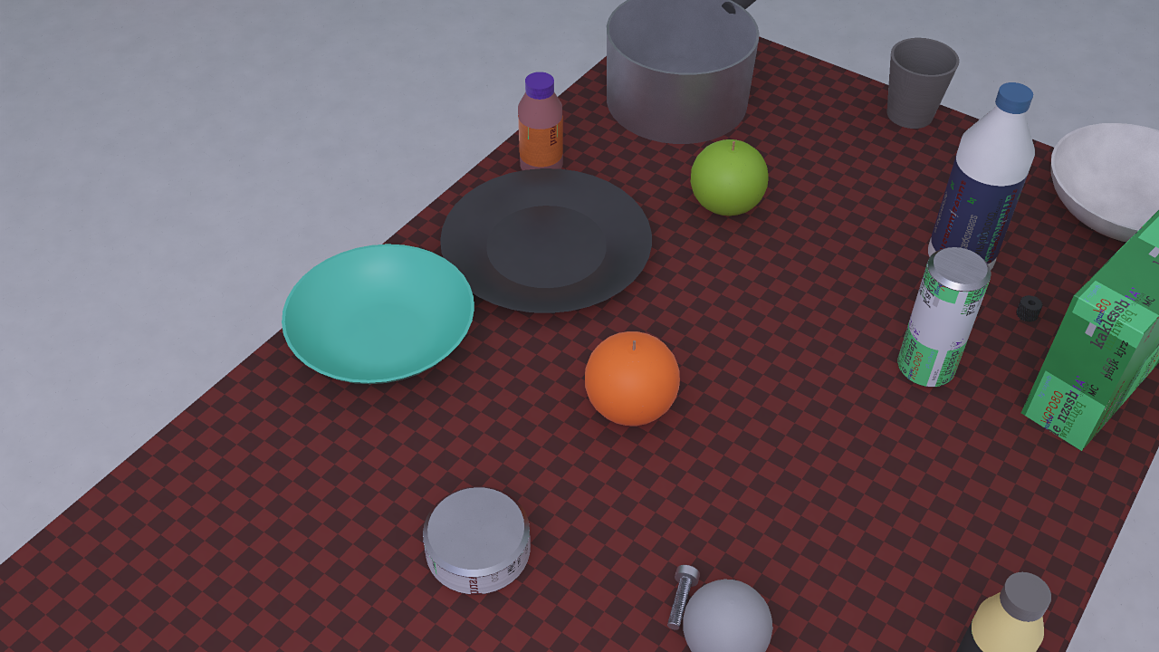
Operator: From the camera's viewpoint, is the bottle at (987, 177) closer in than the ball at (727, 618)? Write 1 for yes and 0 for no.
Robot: 0
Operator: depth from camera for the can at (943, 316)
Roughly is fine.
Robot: Close to 102 cm.
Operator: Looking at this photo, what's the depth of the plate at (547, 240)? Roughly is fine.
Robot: Depth: 121 cm.
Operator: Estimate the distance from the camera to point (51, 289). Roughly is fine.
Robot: The depth is 229 cm.
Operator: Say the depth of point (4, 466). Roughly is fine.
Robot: 200 cm.
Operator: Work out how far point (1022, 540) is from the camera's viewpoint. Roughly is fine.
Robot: Point (1022, 540) sits about 98 cm away.
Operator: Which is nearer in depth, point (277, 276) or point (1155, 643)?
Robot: Closer: point (1155, 643)
